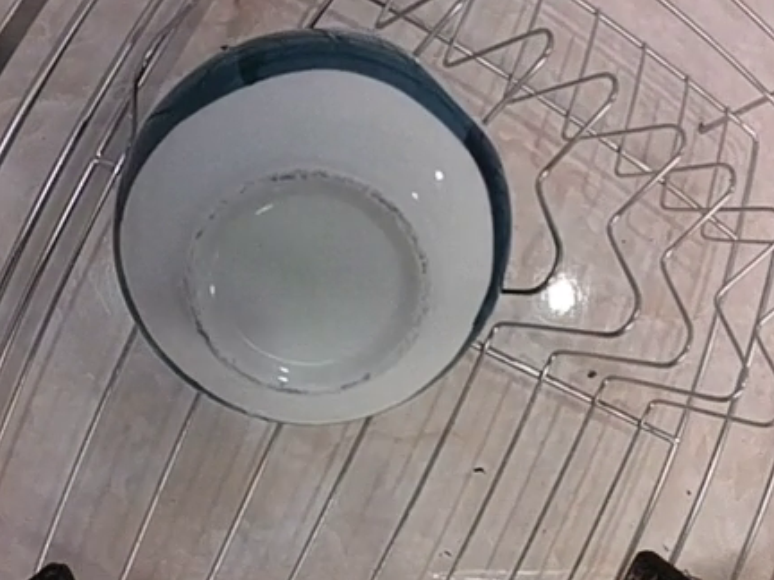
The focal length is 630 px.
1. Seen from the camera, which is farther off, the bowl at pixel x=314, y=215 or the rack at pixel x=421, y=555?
rack
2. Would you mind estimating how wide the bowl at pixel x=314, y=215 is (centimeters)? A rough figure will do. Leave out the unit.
10
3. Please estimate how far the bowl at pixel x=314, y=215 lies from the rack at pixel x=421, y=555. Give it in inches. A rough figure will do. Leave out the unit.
7
